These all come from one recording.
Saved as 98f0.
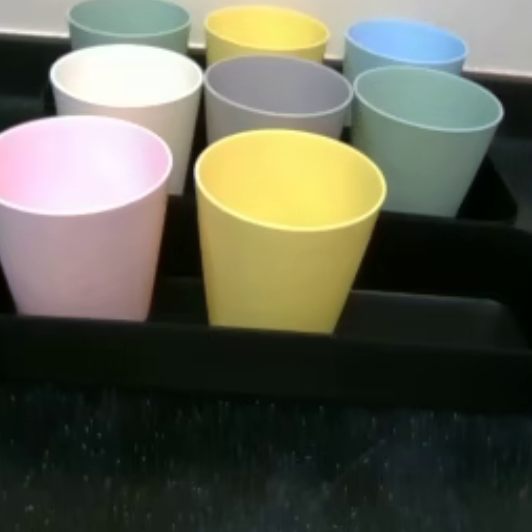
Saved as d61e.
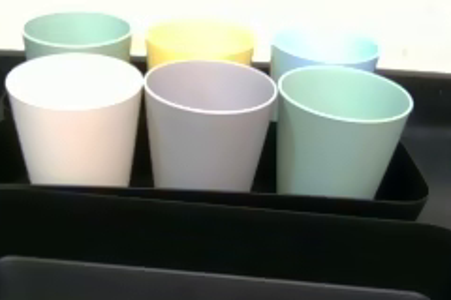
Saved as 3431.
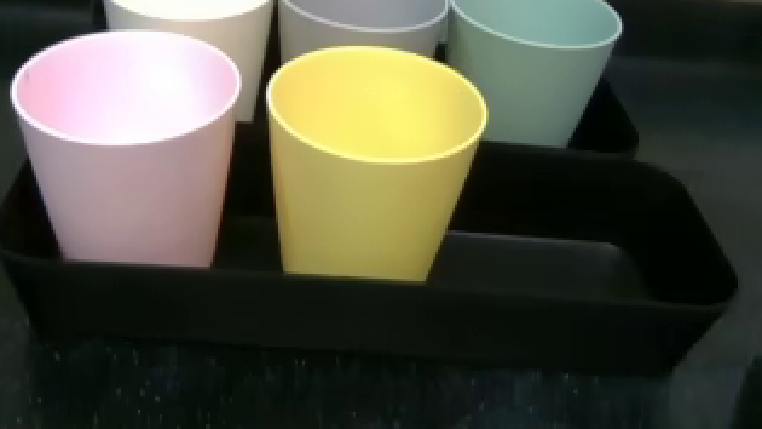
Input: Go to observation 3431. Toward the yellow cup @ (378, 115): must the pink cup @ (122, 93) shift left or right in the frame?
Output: right
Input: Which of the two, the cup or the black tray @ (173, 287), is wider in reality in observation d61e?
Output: the black tray
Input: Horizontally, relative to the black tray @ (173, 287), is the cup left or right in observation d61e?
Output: right
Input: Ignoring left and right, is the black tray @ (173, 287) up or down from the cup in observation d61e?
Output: down
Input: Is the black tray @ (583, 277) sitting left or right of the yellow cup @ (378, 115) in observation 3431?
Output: right
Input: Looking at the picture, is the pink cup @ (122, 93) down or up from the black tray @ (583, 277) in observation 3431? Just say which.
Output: up
